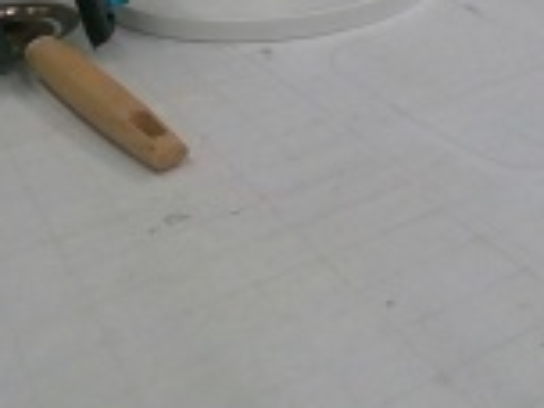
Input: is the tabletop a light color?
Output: Yes, it's whitish grey.
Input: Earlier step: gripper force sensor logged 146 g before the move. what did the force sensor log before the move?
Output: It logged 146 g.
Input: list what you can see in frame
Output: A wooden-handled utensil, part of a round white object, and some dark and blue parts at the top-left edge, all over a pale marked surface.
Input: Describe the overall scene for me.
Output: A pale, scuffed work surface with faint lines and small dark marks fills most of the view. A utensil with a wooden handle lies at the upper left, next to some dark and blue parts at the edge. The rim of a round white object shows along the top.
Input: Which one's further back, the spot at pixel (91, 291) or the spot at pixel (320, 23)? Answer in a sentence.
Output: Comparing the spot at pixel (91, 291) with the spot at pixel (320, 23), the object at greater depth is the spot at pixel (320, 23).
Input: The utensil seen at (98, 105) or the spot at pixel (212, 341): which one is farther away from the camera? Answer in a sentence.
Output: Between the utensil seen at (98, 105) and the spot at pixel (212, 341), the more distant from the lens is the utensil seen at (98, 105).
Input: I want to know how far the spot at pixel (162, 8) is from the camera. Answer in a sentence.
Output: The spot at pixel (162, 8) lies at roughly 42.0cm from the camera.
